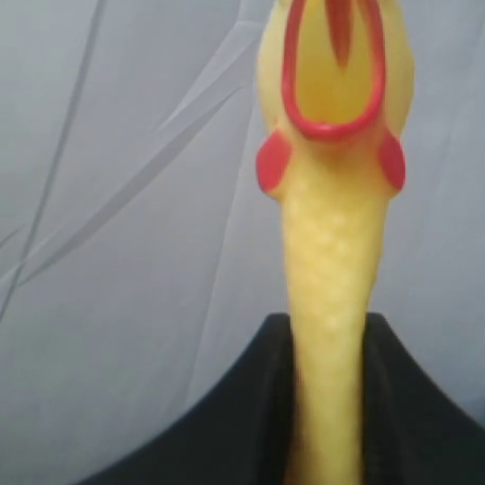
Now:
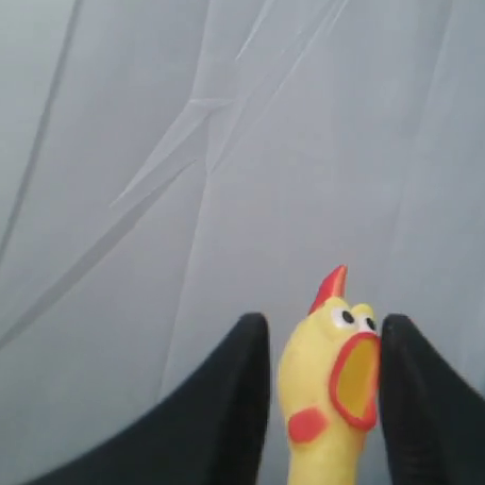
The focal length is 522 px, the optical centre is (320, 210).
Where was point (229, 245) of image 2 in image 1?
hidden
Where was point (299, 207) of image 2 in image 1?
hidden
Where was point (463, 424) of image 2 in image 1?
on the gripper
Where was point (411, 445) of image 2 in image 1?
on the gripper
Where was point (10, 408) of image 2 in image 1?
[62, 324]
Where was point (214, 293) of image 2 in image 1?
[258, 225]
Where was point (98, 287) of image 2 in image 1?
[146, 212]
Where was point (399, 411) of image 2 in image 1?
on the gripper
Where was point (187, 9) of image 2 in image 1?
out of view
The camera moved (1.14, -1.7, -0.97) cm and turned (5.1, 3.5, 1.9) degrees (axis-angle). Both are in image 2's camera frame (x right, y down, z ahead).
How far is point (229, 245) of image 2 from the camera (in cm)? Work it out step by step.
In image 1: hidden, so can't triangulate
Depth by eye ≈ 45.8 cm
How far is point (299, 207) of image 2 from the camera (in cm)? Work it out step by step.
In image 1: hidden, so can't triangulate
Depth by eye ≈ 50.2 cm
